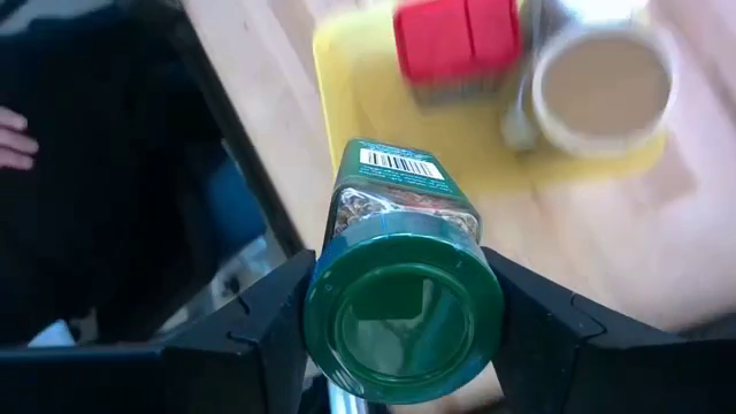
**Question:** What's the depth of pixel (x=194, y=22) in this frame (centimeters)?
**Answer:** roughly 33.0 cm

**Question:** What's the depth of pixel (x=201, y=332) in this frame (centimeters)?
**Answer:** roughly 6.0 cm

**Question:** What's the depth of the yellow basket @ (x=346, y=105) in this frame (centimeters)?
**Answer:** roughly 28.4 cm

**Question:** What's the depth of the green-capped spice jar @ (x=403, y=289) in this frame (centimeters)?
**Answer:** roughly 8.3 cm

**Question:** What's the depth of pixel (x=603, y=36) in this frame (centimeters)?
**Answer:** roughly 16.1 cm

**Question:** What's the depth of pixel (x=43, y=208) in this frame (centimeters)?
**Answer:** roughly 42.3 cm

